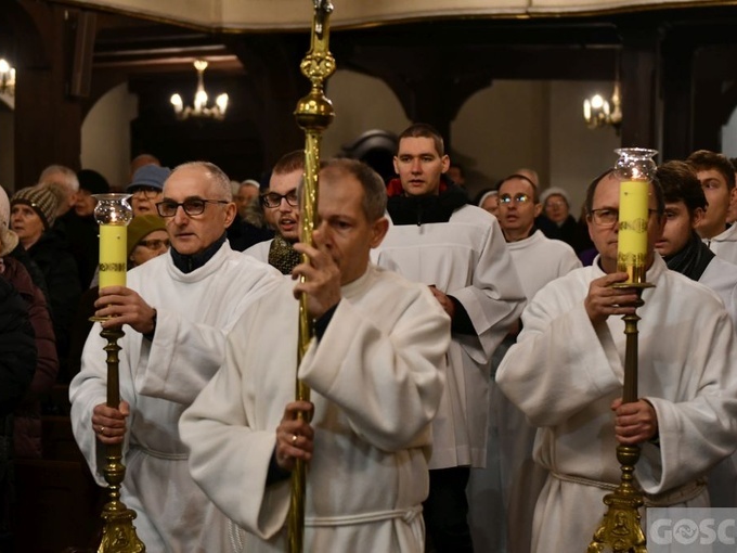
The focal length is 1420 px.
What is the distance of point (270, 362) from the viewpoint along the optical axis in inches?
162

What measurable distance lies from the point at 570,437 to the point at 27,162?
8.84 meters

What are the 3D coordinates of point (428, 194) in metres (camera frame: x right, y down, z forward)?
(0.29, -0.40, 6.96)

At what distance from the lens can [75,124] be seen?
514 inches

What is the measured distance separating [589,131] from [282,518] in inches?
747

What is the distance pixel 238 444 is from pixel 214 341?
0.99 m

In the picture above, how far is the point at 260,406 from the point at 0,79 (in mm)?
14693

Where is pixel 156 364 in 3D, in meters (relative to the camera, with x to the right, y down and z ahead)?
(-0.72, 0.30, 4.84)

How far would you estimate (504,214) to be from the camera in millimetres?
8967

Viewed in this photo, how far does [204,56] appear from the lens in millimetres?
18317

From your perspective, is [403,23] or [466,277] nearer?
[466,277]

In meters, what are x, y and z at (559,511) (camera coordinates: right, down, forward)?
(0.66, 0.81, 4.91)

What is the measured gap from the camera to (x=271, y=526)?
4.01 m

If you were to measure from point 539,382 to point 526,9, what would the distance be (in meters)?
7.04

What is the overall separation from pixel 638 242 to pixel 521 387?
2.44 feet

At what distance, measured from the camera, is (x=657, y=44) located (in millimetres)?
12214

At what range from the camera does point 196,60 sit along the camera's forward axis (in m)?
17.9

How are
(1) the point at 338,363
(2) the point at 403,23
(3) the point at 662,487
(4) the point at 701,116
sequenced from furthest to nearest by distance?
1. (4) the point at 701,116
2. (2) the point at 403,23
3. (3) the point at 662,487
4. (1) the point at 338,363

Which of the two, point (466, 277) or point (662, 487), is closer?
point (662, 487)

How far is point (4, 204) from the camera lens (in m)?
7.58

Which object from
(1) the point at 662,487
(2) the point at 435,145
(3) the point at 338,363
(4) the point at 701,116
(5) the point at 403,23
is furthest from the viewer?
(4) the point at 701,116

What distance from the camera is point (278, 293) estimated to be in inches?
166

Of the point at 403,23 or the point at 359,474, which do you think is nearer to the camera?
the point at 359,474
